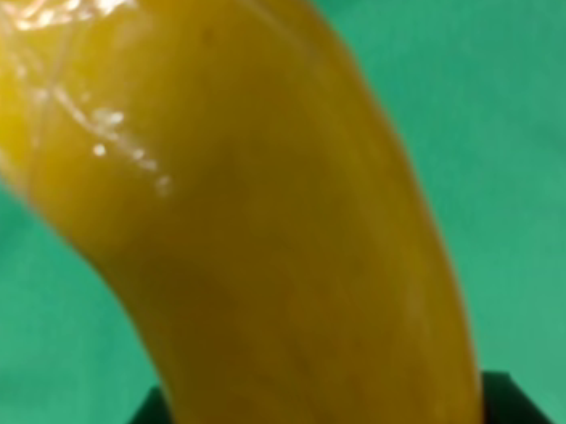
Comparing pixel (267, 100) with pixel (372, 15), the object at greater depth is pixel (372, 15).
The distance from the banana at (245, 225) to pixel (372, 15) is 26.2cm.
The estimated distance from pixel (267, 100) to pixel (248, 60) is 0.4cm.
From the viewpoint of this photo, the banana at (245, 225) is 8.4cm away.
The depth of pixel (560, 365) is 34.4cm.
